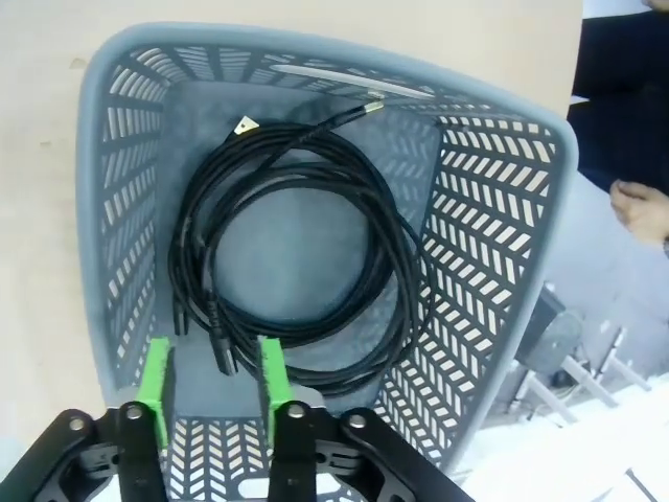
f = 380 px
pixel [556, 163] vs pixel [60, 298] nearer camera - pixel [556, 163]
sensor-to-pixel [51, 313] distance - 24.5cm
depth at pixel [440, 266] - 27.2cm
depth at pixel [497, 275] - 21.5cm
